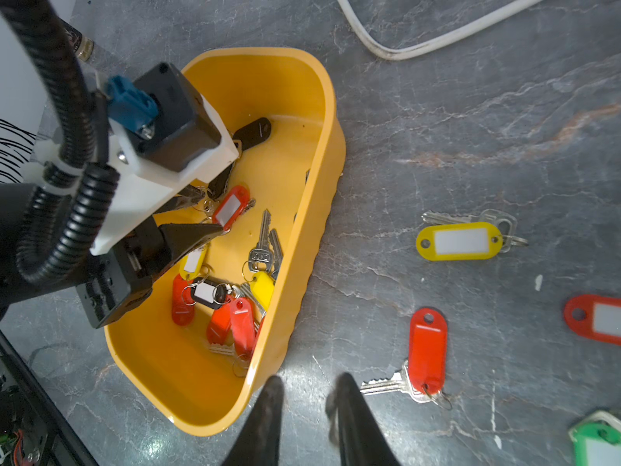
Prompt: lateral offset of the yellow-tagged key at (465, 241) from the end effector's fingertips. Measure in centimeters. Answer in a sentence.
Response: Laterally, the yellow-tagged key at (465, 241) lies away from the gripper tips by 9.9 centimeters right.

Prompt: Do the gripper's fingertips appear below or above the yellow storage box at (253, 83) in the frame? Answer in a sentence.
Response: The gripper's fingertips appear below the yellow storage box at (253, 83) in the frame.

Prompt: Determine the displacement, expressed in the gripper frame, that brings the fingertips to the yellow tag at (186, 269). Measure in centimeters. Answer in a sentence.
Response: Using the gripper's own axes, the move from the fingertips to the yellow tag at (186, 269) is 12.3 centimeters left, 5.7 centimeters down and 15.0 centimeters forward.

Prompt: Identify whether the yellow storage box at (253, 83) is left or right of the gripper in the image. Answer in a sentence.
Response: In the photo, the yellow storage box at (253, 83) is found to the left of the gripper.

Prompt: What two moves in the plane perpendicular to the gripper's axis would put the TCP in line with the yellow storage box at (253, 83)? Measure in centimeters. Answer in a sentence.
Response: Aligning the claw with the yellow storage box at (253, 83) in gripper coordinates takes 4.8 centimeters left and 9.4 centimeters up.

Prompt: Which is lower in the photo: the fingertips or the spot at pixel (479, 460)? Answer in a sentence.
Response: In the photo, the spot at pixel (479, 460) appears lower than the fingertips.

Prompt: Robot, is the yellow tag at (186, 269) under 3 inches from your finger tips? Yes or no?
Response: no

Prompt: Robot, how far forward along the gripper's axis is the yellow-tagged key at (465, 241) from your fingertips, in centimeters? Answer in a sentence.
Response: Looking down the gripper's axis, the fingertips are behind the yellow-tagged key at (465, 241) by 8.5 centimeters.

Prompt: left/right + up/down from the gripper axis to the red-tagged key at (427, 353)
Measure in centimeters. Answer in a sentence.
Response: Aligning the claw with the red-tagged key at (427, 353) in gripper coordinates takes 7.5 centimeters right and 5.3 centimeters down.

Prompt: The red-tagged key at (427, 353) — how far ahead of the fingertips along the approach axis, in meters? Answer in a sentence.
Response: Ignoring sideways offset, the red-tagged key at (427, 353) is ahead of the fingertips along the approach axis by 0.056 meters.

